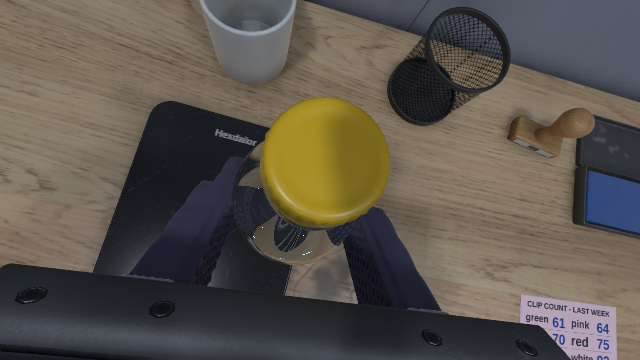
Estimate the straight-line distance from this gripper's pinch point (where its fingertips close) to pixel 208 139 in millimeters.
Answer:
150

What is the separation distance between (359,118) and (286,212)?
0.028m

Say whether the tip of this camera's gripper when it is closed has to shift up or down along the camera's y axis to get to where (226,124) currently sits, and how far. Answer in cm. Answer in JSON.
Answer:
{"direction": "up", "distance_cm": 5.8}

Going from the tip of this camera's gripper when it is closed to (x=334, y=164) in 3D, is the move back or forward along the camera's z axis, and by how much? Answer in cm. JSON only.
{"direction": "back", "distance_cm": 13.3}

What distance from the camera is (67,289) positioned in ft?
0.215

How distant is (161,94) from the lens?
33.5 cm

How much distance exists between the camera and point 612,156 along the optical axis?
0.416 metres

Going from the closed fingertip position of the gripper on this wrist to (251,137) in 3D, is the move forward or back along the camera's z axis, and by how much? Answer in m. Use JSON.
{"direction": "forward", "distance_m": 0.118}

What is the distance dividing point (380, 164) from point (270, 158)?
0.083ft

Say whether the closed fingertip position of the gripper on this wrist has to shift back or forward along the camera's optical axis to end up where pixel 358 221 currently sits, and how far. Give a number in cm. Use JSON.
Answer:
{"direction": "back", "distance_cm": 5.6}

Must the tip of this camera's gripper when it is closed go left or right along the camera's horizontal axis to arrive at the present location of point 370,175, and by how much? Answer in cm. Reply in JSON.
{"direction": "right", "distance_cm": 2.9}

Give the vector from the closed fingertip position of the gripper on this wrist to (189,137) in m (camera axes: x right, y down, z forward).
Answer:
(-0.109, -0.044, 0.108)

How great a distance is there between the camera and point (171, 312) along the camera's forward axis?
65 millimetres

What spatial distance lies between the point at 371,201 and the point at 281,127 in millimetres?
26

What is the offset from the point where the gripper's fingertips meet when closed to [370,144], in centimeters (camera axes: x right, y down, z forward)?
(2.9, -1.1, -13.1)

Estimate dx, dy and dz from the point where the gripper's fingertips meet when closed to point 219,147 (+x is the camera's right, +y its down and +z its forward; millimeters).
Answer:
(-81, -34, 112)

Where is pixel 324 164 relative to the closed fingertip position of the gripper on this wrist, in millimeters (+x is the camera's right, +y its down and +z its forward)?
(19, -6, -134)

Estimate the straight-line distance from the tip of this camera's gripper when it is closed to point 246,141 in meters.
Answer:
0.135

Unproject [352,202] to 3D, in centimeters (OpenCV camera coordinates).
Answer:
(0.7, 0.5, 7.3)

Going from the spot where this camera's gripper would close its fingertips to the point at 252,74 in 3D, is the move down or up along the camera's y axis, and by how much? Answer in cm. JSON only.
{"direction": "up", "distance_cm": 10.9}
